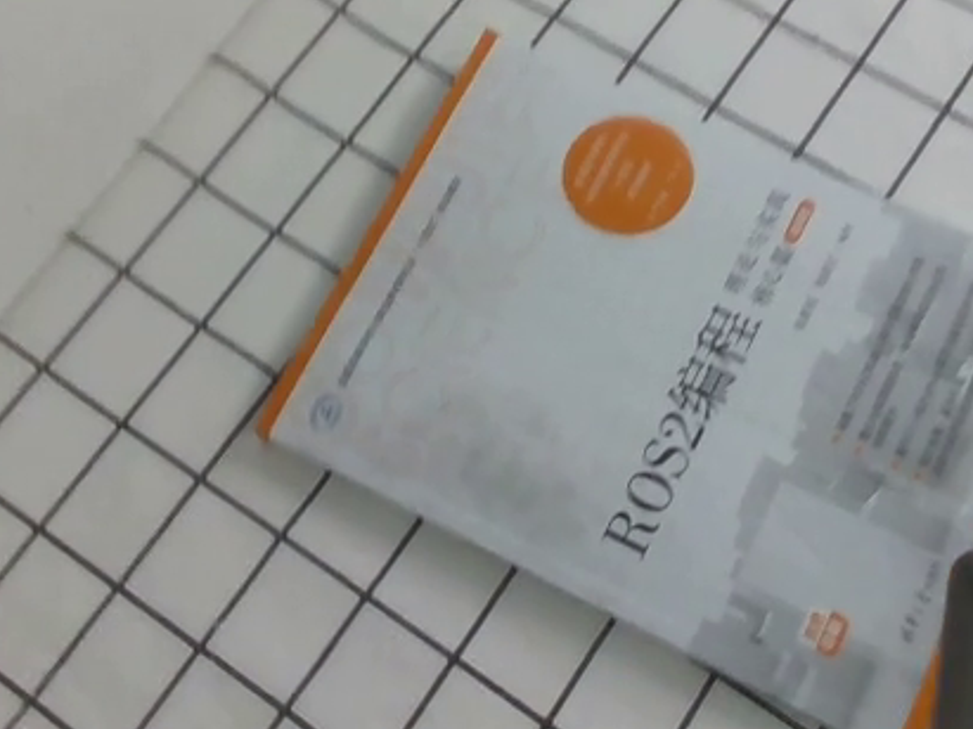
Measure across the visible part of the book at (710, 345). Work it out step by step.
True span ≈ 19.1 cm
Opposite edges: (582, 598), (804, 163)
Span in the image = √((804 − 582)² + (598 − 163)²) = 488 px
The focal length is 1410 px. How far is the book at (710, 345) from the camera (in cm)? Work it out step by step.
Distance = focal length × true span ÷ span in the image = 1410 × 19.1 ÷ 488 = 55.2 cm
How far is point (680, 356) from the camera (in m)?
0.535
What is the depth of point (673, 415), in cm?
52.7
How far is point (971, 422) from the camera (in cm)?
51.7
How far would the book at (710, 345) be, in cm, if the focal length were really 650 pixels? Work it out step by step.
Distance = focal length × true span ÷ span in the image = 650 × 19.1 ÷ 488 = 25.4 cm
